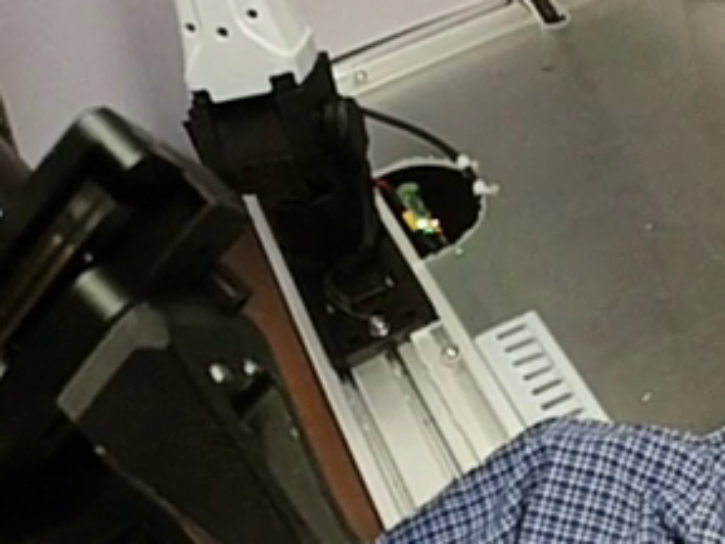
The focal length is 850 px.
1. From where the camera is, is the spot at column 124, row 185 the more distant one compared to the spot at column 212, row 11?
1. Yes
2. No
2. No
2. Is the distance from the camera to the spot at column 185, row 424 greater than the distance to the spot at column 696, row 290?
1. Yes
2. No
2. No
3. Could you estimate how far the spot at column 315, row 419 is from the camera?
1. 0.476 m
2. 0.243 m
1. 0.476 m
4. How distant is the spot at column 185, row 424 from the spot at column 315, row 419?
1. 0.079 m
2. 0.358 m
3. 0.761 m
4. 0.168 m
2. 0.358 m
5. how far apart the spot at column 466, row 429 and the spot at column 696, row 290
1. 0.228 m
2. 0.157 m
2. 0.157 m
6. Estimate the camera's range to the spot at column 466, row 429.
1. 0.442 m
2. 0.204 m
1. 0.442 m
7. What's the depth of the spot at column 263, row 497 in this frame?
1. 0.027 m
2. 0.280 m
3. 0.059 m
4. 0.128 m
4. 0.128 m
